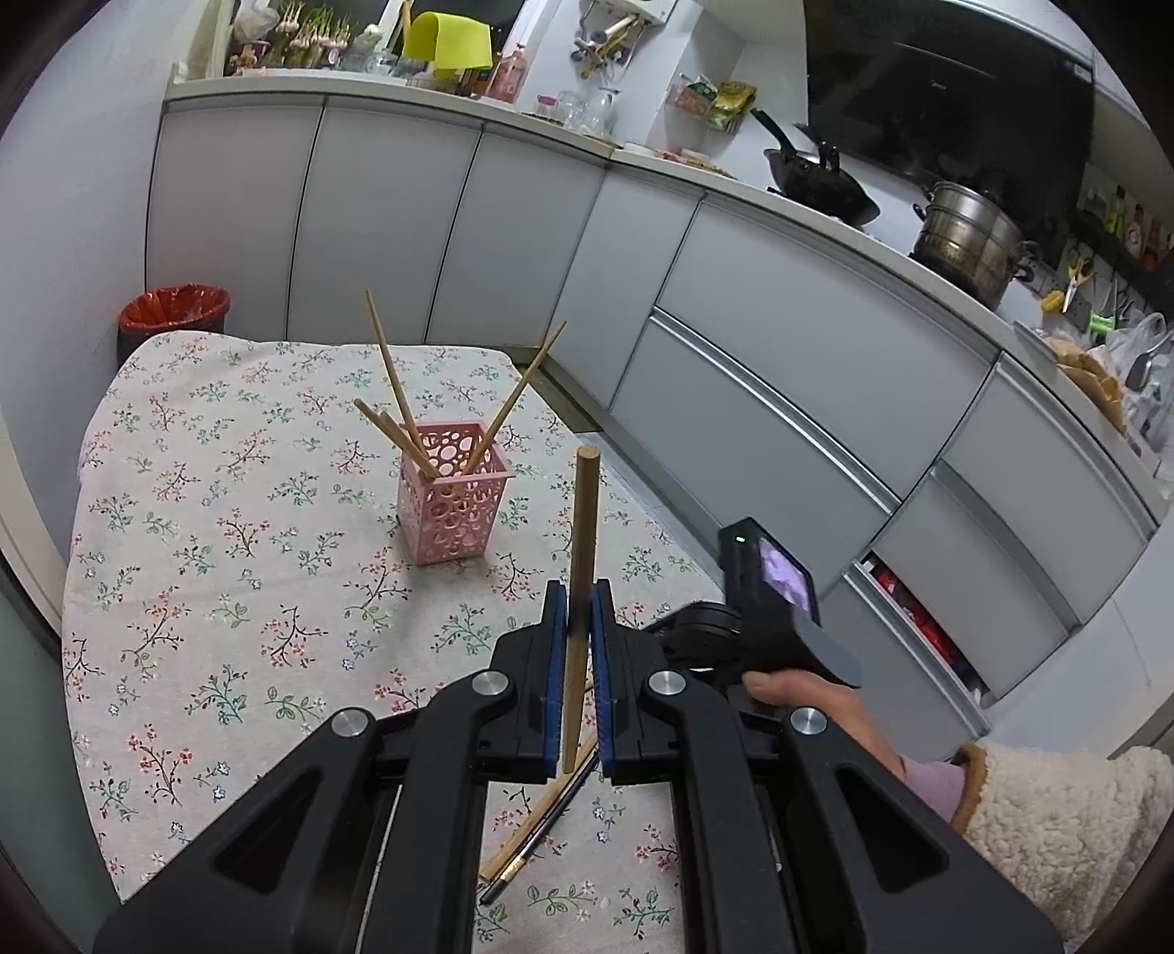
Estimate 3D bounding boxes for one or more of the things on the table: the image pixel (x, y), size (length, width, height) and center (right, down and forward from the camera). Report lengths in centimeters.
- pink plastic basket: [452, 516], [8.1, 8.0, 9.4], [-11.9, 1.4, 36.9] cm

